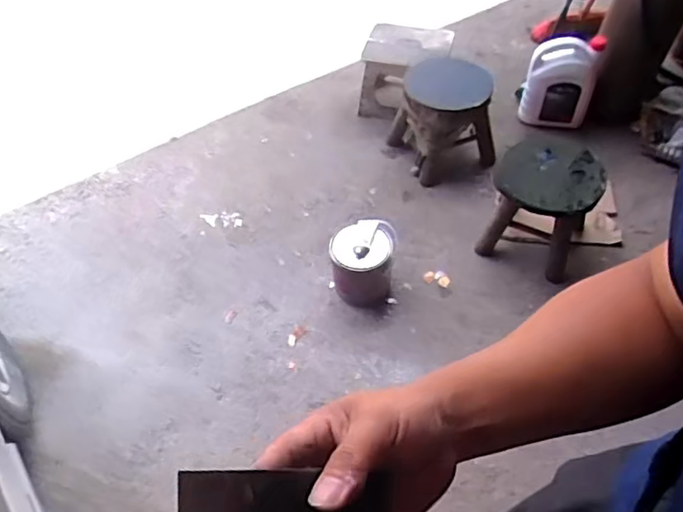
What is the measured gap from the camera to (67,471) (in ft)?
4.52

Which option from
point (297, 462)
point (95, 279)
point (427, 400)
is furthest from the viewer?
point (95, 279)

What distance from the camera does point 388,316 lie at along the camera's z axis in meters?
1.61

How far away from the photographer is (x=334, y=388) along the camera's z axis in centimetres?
151.9

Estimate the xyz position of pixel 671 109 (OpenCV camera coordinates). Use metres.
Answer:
(1.094, -0.487, 2.041)

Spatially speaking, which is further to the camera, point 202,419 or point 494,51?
point 494,51

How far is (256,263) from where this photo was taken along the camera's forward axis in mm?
1758

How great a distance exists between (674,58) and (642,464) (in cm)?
189.6

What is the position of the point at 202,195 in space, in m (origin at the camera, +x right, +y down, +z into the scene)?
(-0.439, -0.192, 1.945)

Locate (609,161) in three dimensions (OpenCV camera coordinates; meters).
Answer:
(0.814, -0.287, 1.863)

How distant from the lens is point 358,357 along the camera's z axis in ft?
5.04

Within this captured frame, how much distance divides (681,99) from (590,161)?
71.7 cm

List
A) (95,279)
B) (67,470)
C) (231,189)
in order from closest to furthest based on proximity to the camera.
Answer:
(67,470)
(95,279)
(231,189)

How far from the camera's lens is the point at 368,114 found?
2.19m

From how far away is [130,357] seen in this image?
5.157ft

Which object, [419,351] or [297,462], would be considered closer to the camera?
[297,462]

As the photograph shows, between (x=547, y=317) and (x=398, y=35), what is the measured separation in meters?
1.85

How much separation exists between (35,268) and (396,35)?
53.55 inches

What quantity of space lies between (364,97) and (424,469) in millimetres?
1915

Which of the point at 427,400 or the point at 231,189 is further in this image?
the point at 231,189

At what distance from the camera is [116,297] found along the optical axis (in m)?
1.69

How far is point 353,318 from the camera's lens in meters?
1.61

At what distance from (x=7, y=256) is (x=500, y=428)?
5.872 feet
